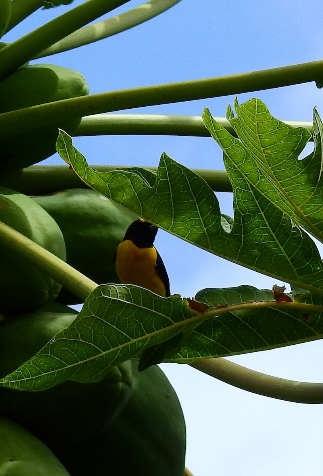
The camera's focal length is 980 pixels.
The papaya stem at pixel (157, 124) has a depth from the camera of nine hundred eighty-one millimetres.
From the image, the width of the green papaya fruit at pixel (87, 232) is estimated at ninety-three millimetres.
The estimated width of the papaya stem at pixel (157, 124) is nineteen millimetres.
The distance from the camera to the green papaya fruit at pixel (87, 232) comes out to nine hundred twenty-five millimetres.
